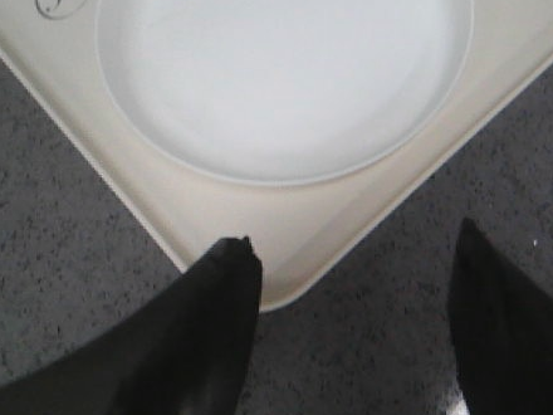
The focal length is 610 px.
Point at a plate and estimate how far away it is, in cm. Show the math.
Pixel: (285, 11)
Edges: (97, 26), (471, 26)
Span in the image = 471 - 97 = 374 px
Physical span ≈ 18.2 cm
Distance = focal length * physical span / span in the image = 610 * 18.2 / 374 = 29.7 cm
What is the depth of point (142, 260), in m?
0.282
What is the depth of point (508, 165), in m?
0.290
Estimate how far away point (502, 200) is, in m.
0.284
